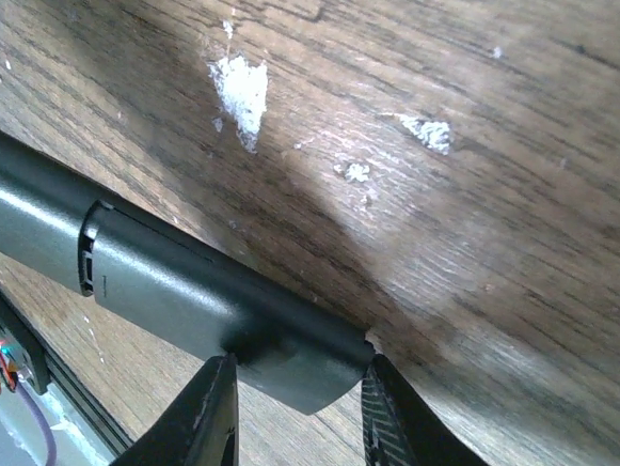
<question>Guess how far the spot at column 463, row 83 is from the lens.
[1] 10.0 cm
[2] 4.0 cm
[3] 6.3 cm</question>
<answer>3</answer>
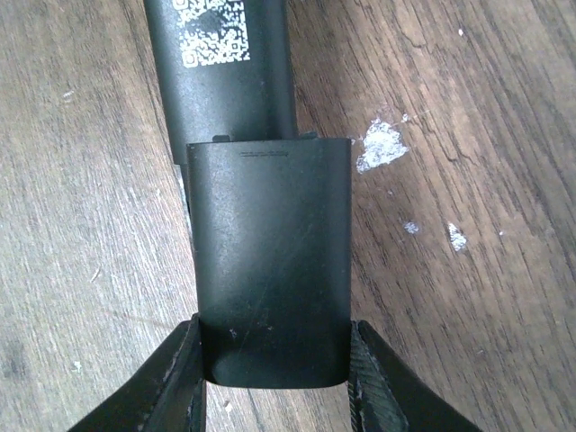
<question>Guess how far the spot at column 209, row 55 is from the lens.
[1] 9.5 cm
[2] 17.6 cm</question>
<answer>1</answer>
